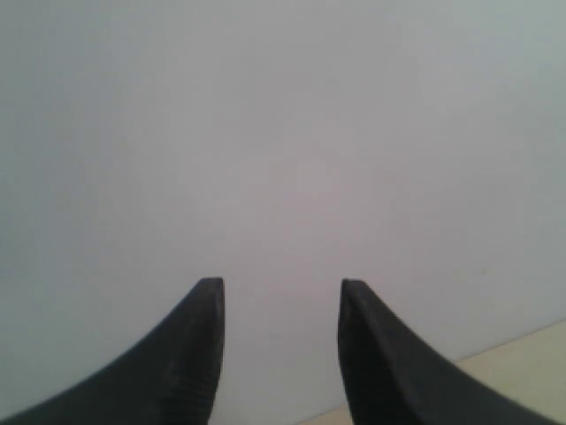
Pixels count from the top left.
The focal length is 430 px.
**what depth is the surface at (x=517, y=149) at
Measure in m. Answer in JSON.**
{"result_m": 0.623}

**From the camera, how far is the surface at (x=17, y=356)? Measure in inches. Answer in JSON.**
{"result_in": 26.0}

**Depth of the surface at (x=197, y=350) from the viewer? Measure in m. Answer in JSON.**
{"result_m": 0.088}

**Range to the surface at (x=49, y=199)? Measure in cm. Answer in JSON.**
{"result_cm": 62.8}

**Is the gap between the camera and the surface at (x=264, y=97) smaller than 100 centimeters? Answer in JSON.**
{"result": true}

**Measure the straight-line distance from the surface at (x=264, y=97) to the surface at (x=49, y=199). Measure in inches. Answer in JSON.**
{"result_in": 13.4}

